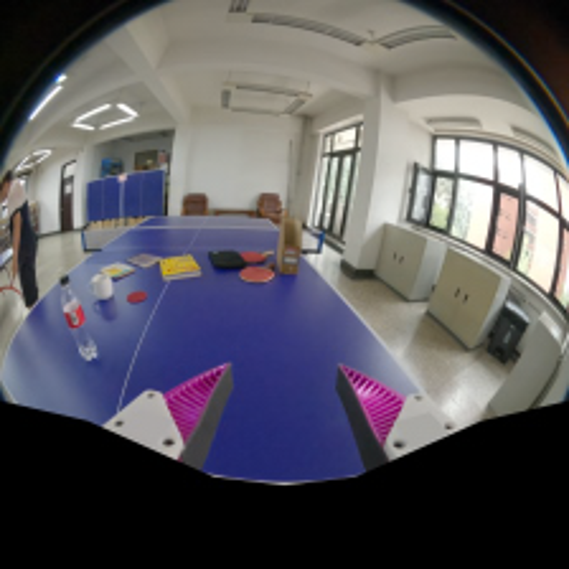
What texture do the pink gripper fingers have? Ridged, with parallel ribs
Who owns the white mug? The photo can't tell me who owns the mug.
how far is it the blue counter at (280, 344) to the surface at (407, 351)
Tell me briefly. Somewhere around 1.76 m.
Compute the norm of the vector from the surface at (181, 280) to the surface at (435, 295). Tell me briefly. Just about 2.81 m.
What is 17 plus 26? 43
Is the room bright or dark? Bright, with daylight from windows
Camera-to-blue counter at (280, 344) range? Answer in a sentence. It's roughly 0.62 m from the lens.
